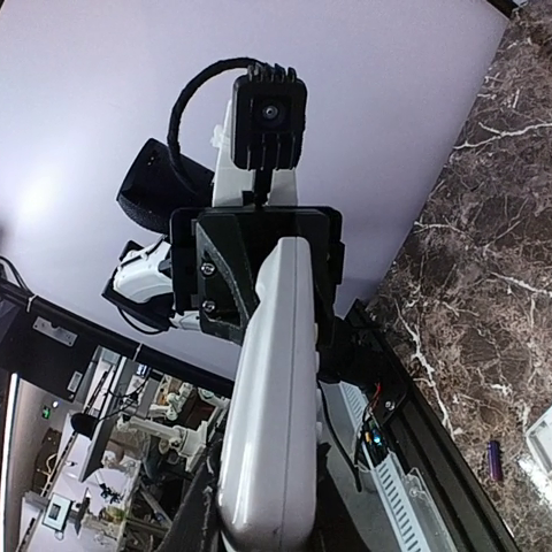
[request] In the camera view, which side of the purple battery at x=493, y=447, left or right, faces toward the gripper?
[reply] Left.
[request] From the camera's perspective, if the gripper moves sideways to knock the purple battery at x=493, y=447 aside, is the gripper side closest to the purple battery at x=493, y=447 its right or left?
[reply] Right.
